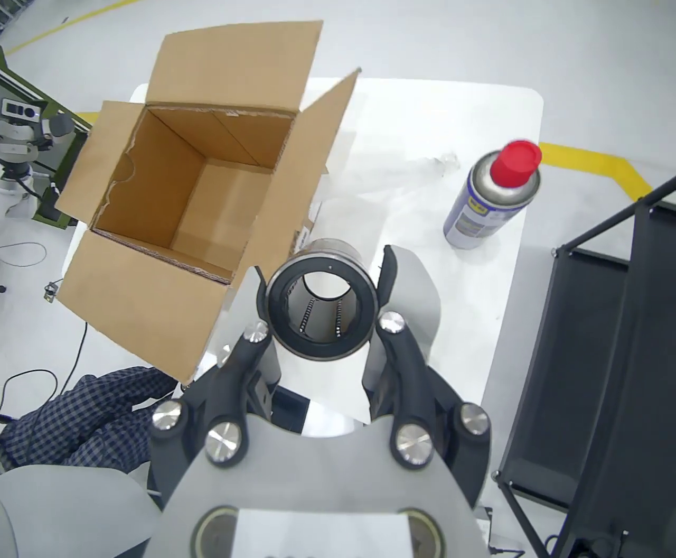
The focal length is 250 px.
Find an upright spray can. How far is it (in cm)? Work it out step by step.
Location: (488, 206)
Endpoints: (471, 168), (513, 217)
Apparent size = sqrt((513 - 471)**2 + (217 - 168)**2) = 65 px
True size ~ 6.7 cm
Distance from the camera = focal length * true size / apparent size = 250 * 6.7 / 65 = 25.8 cm
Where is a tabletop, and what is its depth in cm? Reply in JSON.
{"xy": [423, 117], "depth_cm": 43.9}
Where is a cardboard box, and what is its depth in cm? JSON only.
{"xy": [227, 195], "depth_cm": 51.5}
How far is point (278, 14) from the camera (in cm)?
152.8
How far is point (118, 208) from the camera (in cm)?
41.8
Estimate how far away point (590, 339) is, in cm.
74.1
